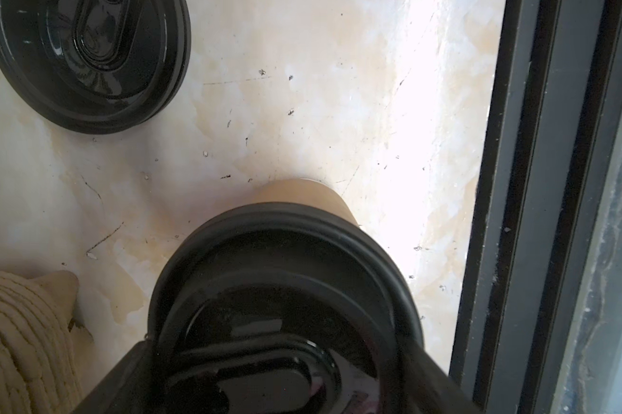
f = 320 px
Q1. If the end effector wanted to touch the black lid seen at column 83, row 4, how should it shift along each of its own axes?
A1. left by 3.6 in, up by 3.5 in and forward by 4.5 in

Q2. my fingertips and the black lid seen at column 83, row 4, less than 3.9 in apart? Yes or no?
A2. no

